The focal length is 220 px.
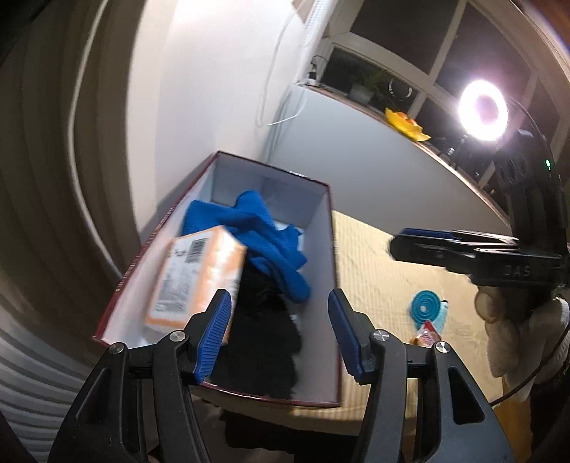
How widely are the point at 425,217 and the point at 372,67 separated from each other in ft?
3.259

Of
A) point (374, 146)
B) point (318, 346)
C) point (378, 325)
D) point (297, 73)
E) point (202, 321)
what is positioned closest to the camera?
point (202, 321)

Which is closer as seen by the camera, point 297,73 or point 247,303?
point 247,303

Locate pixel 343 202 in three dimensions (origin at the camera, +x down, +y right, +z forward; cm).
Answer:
(-13.5, 24.5, 83.2)

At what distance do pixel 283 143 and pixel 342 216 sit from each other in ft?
1.349

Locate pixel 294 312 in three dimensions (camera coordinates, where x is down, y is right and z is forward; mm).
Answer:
(91, 16, 254)

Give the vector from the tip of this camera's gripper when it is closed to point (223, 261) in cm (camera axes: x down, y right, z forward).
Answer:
(-1.3, -5.0, 6.0)

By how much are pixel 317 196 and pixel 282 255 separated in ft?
0.475

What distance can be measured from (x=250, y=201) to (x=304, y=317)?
6.43 inches

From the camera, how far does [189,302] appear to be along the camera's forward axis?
0.157 m

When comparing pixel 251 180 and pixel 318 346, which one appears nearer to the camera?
pixel 318 346

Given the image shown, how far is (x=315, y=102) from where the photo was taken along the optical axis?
24.38 inches

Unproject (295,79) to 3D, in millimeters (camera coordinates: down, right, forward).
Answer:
(-527, 49, 598)

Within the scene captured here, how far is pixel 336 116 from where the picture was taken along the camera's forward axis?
0.636 metres

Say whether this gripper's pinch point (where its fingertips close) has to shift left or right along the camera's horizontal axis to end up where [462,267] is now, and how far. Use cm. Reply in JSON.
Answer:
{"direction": "right", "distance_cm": 9.5}

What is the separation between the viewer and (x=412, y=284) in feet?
1.263

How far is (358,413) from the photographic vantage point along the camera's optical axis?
0.188 m

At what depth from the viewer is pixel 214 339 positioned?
85mm

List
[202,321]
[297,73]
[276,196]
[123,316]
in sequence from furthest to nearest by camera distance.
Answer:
[297,73] → [276,196] → [123,316] → [202,321]

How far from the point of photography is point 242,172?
32.5 cm

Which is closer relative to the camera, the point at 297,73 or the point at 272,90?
the point at 272,90

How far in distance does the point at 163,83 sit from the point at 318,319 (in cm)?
25.6

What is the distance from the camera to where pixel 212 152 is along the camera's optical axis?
0.302 meters

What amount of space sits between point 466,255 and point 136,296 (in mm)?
243

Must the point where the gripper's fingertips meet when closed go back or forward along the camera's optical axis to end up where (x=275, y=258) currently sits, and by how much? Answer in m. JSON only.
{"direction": "forward", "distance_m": 0.099}

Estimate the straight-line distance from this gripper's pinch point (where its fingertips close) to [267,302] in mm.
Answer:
128

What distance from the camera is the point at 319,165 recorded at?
2.492ft
